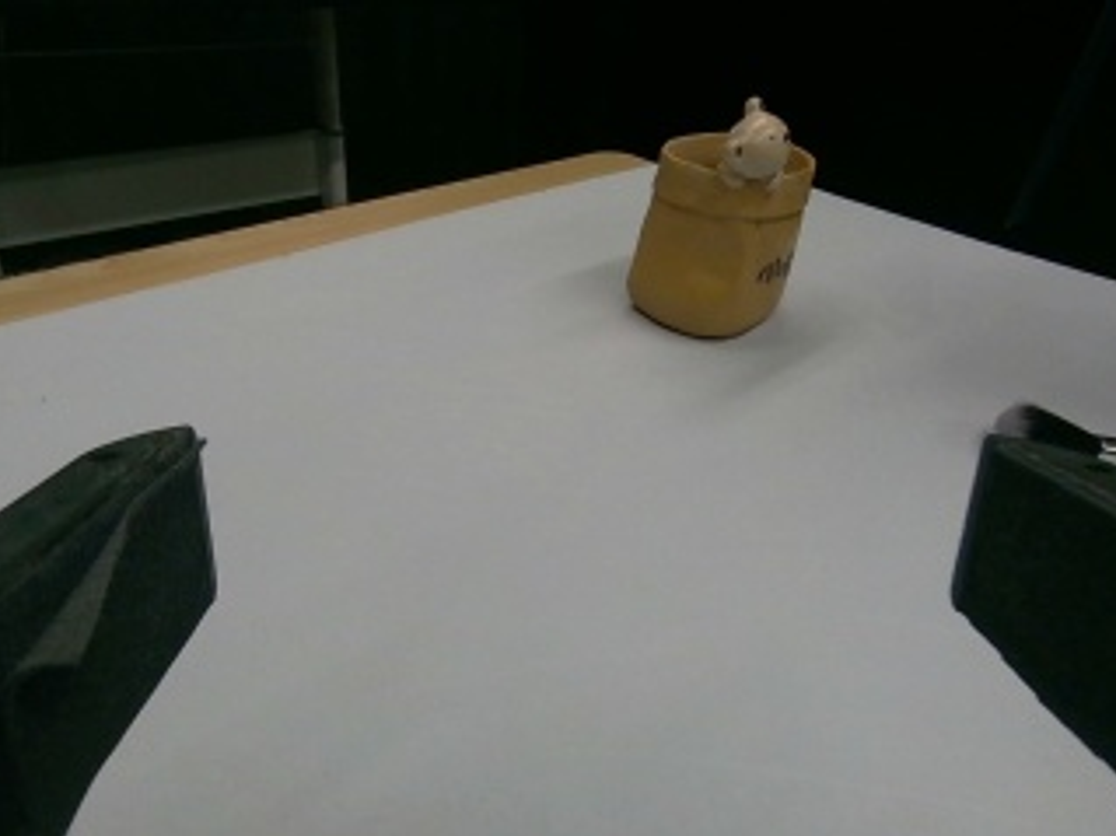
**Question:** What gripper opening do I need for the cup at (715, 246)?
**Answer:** Around 2.9 inches, I'd say.

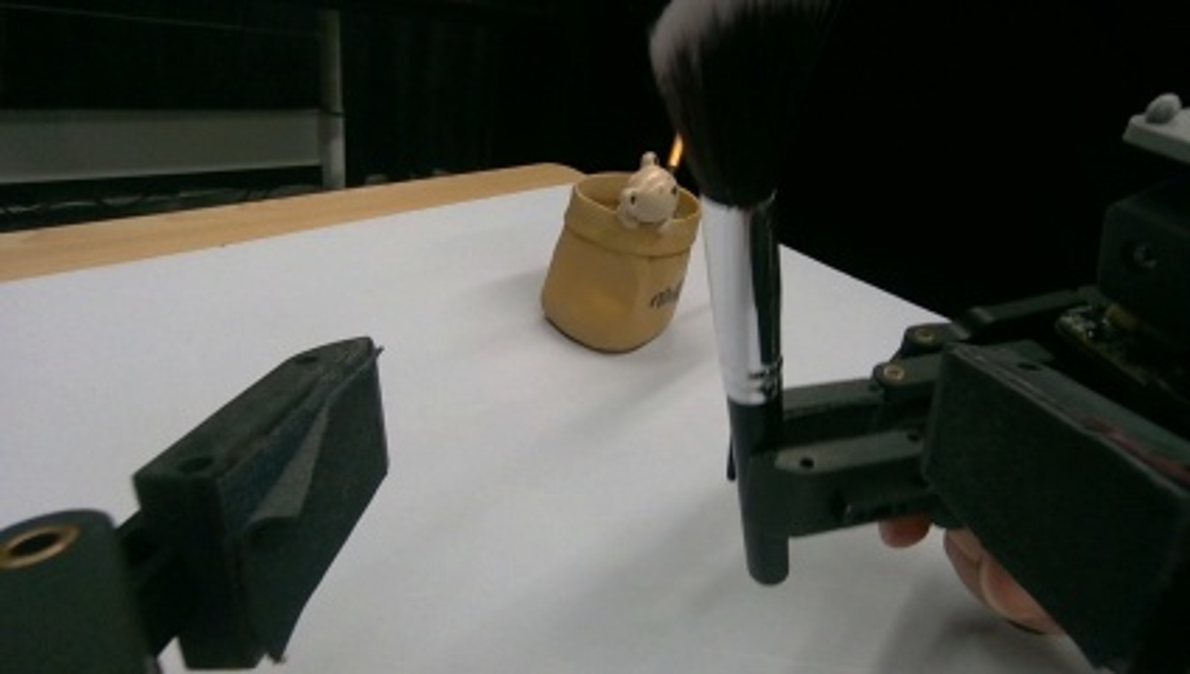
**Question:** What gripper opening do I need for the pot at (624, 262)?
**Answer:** Around 2.8 inches, I'd say.

